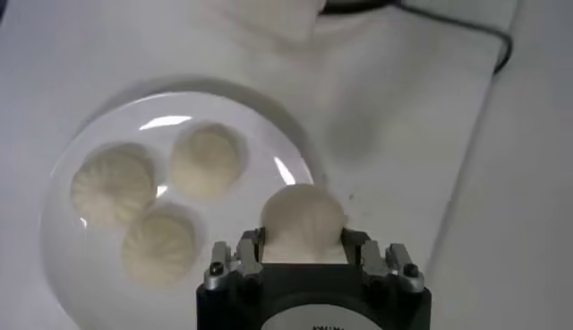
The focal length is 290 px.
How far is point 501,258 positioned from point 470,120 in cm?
22.8

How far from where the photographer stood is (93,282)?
1.118 ft

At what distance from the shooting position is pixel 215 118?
35.4 cm

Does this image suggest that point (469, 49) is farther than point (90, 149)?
Yes

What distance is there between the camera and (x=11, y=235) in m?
0.337

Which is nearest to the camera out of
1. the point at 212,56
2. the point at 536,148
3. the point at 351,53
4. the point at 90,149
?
the point at 90,149

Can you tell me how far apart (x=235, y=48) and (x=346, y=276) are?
31.7 centimetres

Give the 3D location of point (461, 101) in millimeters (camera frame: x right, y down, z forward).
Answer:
(259, -97, 439)

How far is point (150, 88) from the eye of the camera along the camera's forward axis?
0.356 m

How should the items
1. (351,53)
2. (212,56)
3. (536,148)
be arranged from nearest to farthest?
(212,56) < (351,53) < (536,148)

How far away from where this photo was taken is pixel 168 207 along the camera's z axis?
1.197 ft

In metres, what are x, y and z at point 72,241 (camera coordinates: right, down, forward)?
(-0.248, 0.086, 0.332)

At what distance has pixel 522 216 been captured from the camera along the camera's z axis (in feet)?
1.537

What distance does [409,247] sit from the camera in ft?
1.452

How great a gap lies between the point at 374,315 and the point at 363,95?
333 millimetres

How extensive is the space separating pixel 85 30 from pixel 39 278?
0.296 meters

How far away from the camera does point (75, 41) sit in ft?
1.103

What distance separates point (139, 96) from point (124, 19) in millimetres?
91

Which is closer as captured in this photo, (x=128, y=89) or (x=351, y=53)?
(x=128, y=89)

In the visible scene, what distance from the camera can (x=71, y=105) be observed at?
1.115ft

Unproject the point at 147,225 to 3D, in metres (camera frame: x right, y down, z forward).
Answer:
(-0.172, 0.071, 0.352)

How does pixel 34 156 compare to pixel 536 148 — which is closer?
pixel 34 156

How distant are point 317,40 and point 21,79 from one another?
0.352 meters
